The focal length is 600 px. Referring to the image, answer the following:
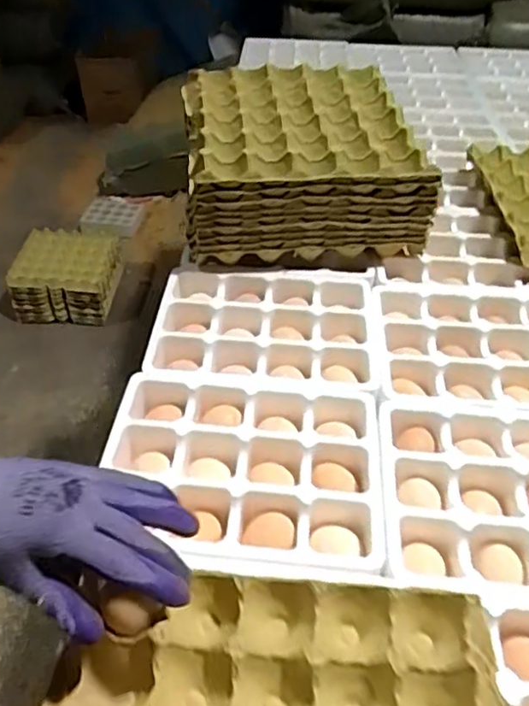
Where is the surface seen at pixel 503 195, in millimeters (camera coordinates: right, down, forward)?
(325, -214, 810)

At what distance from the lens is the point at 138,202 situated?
2.428 m

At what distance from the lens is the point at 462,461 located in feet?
1.785

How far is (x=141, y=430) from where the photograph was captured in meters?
0.568

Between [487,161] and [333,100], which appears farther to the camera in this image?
[487,161]

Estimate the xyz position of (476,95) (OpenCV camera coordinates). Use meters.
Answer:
(0.422, -0.514, 1.186)

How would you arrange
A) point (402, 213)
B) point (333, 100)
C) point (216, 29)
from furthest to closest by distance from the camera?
point (216, 29), point (333, 100), point (402, 213)

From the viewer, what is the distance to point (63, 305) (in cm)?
191.9

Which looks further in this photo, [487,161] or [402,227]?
[487,161]

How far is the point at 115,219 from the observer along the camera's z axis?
2294mm

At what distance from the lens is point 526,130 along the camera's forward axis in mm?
1077

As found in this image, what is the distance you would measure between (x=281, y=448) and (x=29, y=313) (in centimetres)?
160.4

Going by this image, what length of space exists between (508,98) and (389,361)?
2.746 ft

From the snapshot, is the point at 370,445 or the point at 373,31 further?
the point at 373,31

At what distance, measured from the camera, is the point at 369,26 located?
185.7cm

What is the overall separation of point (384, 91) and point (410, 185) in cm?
20.3

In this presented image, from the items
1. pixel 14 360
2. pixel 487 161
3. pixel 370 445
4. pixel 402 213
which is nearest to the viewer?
pixel 370 445

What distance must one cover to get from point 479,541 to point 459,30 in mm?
2143

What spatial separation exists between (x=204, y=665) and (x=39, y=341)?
157.9 centimetres

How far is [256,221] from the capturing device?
27.23 inches

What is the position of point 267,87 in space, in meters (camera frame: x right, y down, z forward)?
(0.005, -0.366, 0.818)

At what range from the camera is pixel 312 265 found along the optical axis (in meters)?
0.760

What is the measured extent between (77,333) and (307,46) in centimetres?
107.2
